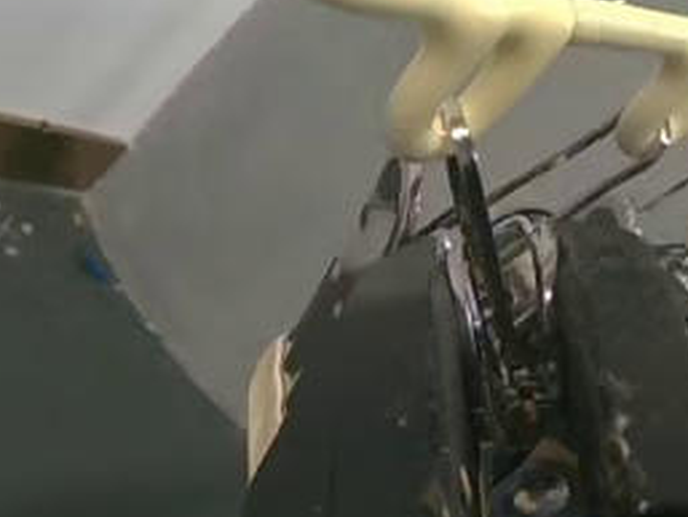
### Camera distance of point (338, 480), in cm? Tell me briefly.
About 6.8 cm from the camera.

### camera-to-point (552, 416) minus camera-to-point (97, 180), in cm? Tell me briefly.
-117.5 cm.

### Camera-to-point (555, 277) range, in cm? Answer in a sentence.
It's 8.9 cm away.

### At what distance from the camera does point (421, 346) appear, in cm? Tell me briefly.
Estimated at 7.9 cm.

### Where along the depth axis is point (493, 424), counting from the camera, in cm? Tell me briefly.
Around 9.2 cm.

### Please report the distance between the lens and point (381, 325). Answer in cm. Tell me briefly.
Estimated at 8.2 cm.

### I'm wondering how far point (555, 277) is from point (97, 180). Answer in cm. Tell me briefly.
Roughly 122.0 cm.

